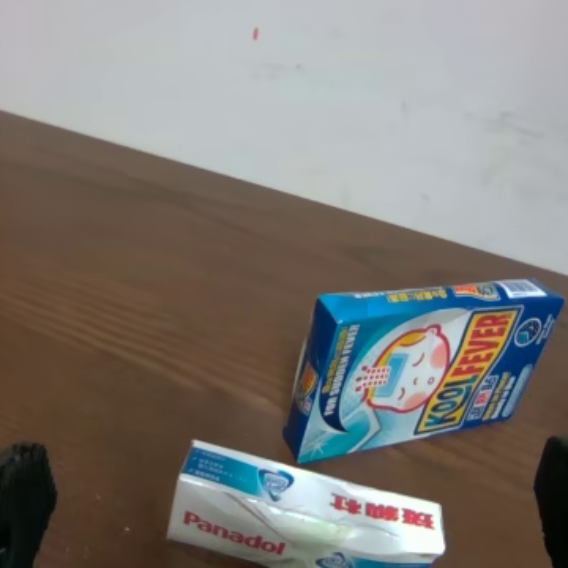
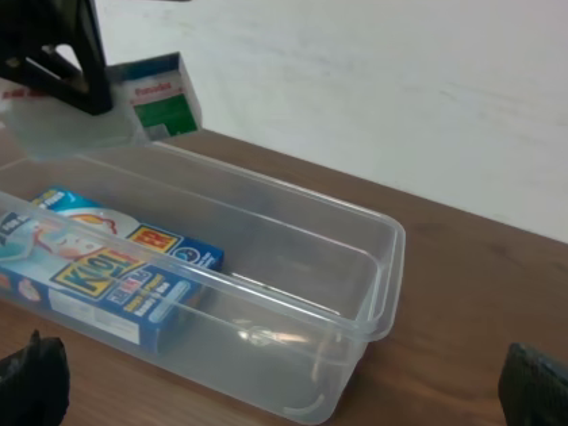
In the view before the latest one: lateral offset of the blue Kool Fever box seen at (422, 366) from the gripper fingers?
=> Right: 8.1 cm.
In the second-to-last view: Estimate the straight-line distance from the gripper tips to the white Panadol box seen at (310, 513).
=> Approximately 14.1 cm.
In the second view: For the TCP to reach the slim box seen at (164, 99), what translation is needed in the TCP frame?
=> Left: 7.3 cm; up: 2.5 cm; forward: 19.8 cm.
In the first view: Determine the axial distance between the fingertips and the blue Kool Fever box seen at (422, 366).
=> Approximately 17.6 cm.
